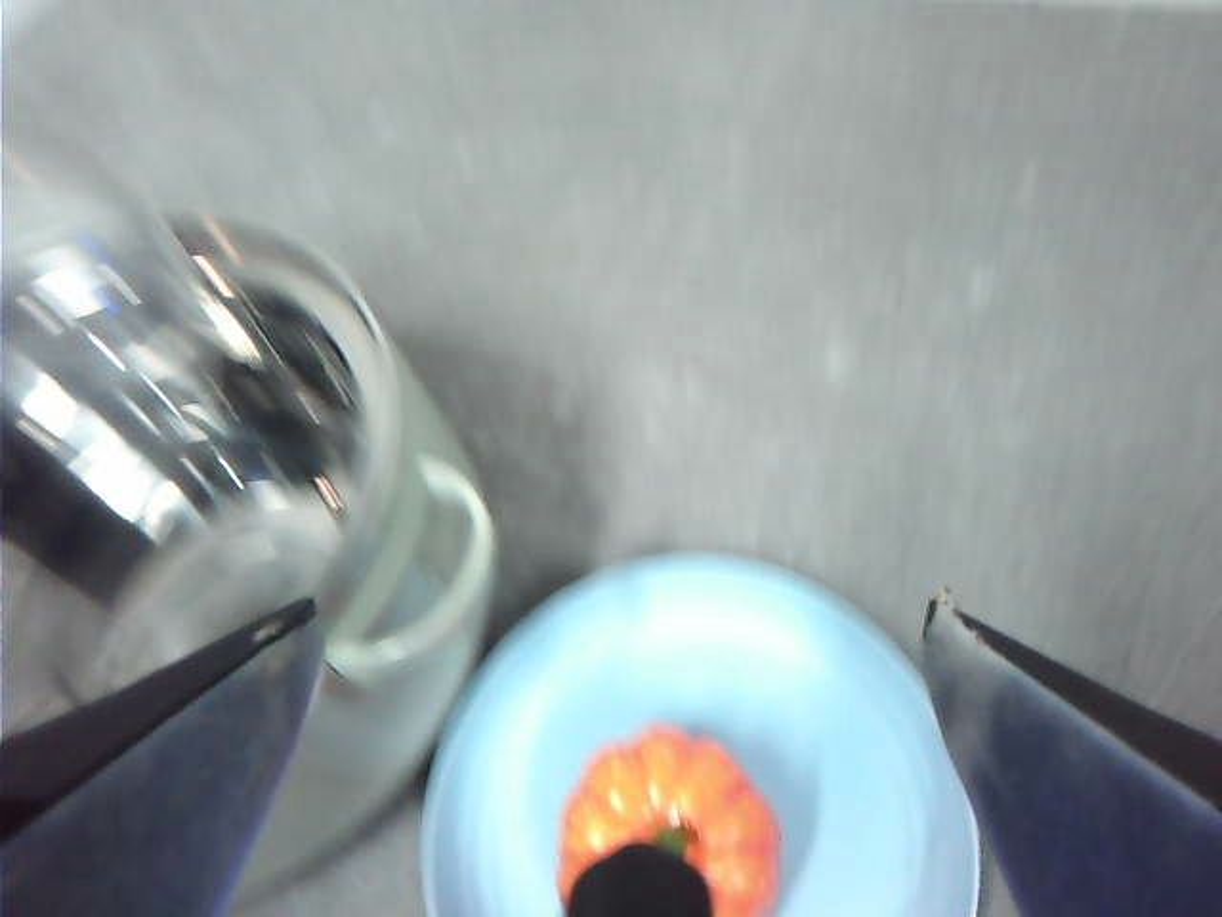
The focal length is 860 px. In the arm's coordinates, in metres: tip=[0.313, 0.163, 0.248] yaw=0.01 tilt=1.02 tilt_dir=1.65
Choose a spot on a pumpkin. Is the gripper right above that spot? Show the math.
Pumpkin: pixel (669, 828)
Spot straight below the gripper: (689, 907)
Gap right in the image ≈ -0.003 m
Gap up in the image ≈ 0.013 m
Image right, in the arm's axes = (cos(yaw), sin(yaw)) = (cos(0.01), sin(0.01)) = (1.000, 0.010)
Image up, in the arm's axes = (-sin(yaw), cos(yaw)) = (-0.010, 1.000)
Move = gap right × image right + gap up × image up = -0.003 × (1.000, 0.010) + 0.013 × (-0.010, 1.000) = (-0.003, 0.013) m
Target = tip + move = (0.313, 0.163) + (-0.003, 0.013) = (0.310, 0.176) m
Distance to move = √((-0.003)² + 0.013²) = 0.013 m
Lined up (within 0.02 m)? 0.013 < 0.02, so yes
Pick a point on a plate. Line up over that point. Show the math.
Plate: pixel (839, 669)
Spot straight below the gripper: (689, 907)
Gap right in the image ≈ 0.065 m
Gap up in the image ≈ 0.082 m
Image right, in the arm's axes = (cos(yaw), sin(yaw)) = (cos(0.01), sin(0.01)) = (1.000, 0.010)
Image up, in the arm's axes = (-sin(yaw), cos(yaw)) = (-0.010, 1.000)
Move = gap right × image right + gap up × image up = 0.065 × (1.000, 0.010) + 0.082 × (-0.010, 1.000) = (0.064, 0.083) m
Target = tip + move = (0.313, 0.163) + (0.064, 0.083) = (0.377, 0.246) m
Distance to move = √(0.064² + 0.083²) = 0.105 m
Lined up already (within 0.02 m)? 0.105 ≥ 0.02, so no
